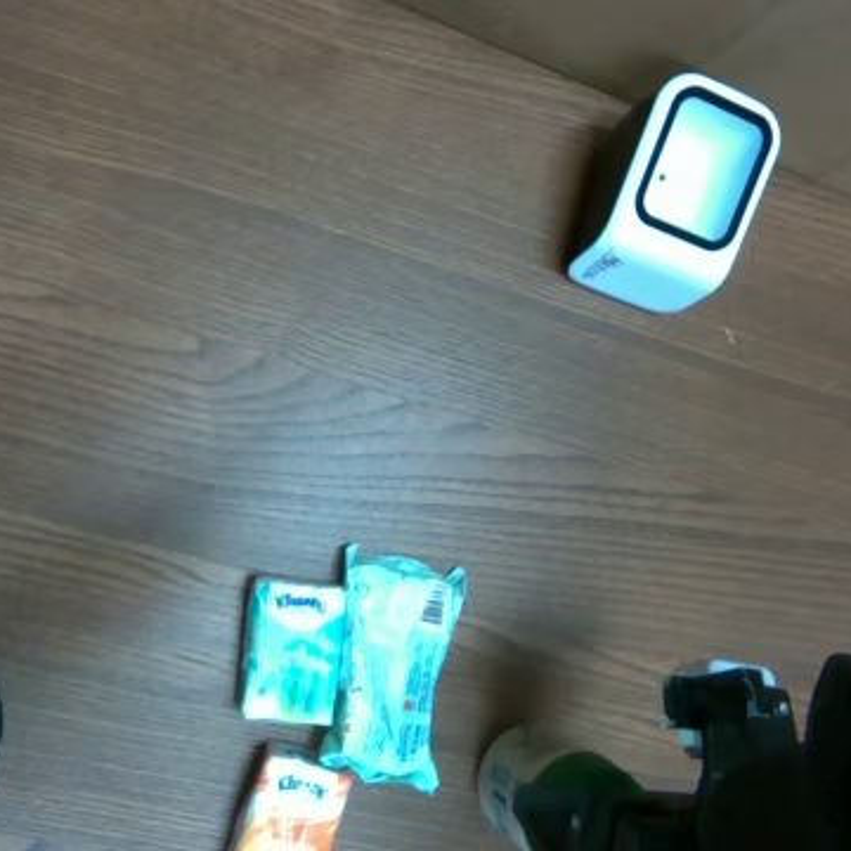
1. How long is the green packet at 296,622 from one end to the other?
Best guess, 0.074 m.
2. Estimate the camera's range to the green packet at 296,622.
Maybe 0.419 m.
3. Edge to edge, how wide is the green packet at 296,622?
0.050 m
